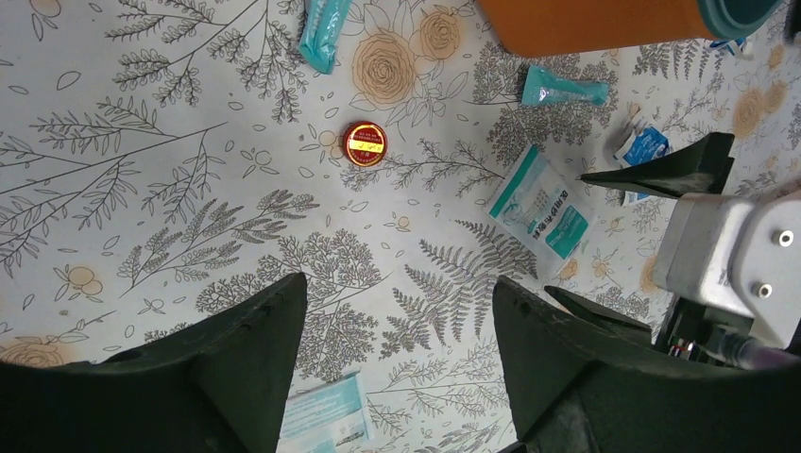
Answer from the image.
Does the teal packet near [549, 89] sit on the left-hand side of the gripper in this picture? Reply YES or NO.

NO

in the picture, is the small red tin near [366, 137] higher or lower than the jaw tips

higher

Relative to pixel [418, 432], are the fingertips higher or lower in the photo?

higher

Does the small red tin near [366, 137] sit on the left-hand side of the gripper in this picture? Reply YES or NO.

YES

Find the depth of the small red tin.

231 mm

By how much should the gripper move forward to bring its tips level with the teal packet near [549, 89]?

165 mm

